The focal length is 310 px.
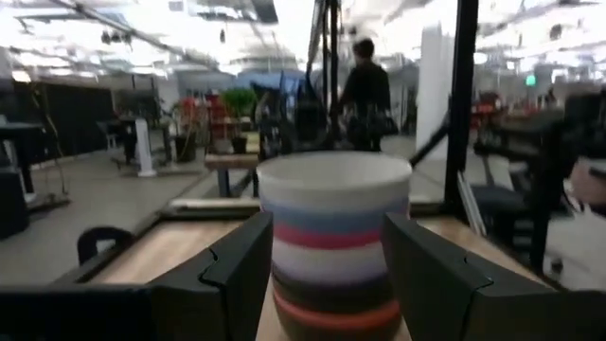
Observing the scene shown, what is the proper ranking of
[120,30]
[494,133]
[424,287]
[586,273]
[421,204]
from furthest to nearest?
[120,30], [586,273], [494,133], [421,204], [424,287]

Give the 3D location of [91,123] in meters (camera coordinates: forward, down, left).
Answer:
(5.392, -0.882, 3.791)

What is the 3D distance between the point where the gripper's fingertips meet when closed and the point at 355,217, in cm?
14.4

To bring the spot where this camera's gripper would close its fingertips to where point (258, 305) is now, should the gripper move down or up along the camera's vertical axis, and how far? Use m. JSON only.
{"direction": "down", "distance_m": 0.018}

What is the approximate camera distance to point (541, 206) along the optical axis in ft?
2.570

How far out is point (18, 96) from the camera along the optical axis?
3.661 m

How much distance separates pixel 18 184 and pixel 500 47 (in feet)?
21.751

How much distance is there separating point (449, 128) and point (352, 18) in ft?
17.079

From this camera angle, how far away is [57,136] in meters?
4.865

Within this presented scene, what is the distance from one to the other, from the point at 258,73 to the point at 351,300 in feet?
18.941

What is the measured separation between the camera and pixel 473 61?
0.687 meters

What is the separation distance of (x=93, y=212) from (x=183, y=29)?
139.98 inches

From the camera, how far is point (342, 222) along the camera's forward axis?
249 mm

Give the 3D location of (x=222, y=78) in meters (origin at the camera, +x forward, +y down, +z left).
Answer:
(5.718, -1.777, 1.550)

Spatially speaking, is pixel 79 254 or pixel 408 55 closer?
pixel 79 254

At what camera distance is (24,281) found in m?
2.144

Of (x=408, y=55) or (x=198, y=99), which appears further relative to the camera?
(x=198, y=99)

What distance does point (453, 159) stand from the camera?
744mm

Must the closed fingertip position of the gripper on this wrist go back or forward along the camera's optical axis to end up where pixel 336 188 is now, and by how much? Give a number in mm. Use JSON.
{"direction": "forward", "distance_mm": 133}

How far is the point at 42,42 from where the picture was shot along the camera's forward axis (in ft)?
15.198

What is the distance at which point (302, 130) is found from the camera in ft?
1.913

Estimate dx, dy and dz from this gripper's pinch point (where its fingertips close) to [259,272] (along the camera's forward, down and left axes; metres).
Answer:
(-0.024, 0.009, 0.023)

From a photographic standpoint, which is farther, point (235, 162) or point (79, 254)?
point (235, 162)

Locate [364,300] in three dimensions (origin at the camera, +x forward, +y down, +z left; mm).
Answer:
(272, 113, -53)

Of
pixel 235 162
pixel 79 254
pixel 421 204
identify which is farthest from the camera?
pixel 235 162

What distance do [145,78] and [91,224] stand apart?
3.326m

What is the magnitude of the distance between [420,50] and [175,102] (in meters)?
4.493
